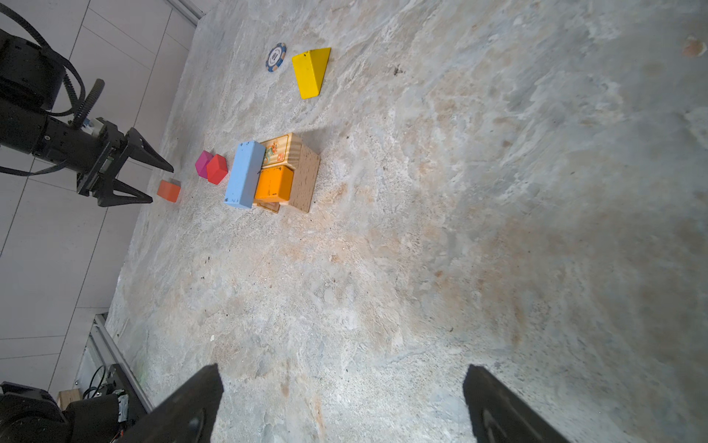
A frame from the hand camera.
the orange block left/right of gripper ... left
left or right from the jaws to the blue brick ... left
Image up/down needed from the gripper axis for the orange block ... up
the blue brick depth along approach from the fingertips (centimetres) ... 17.6
forward gripper travel left to the orange block (centimetres) ... 16.8
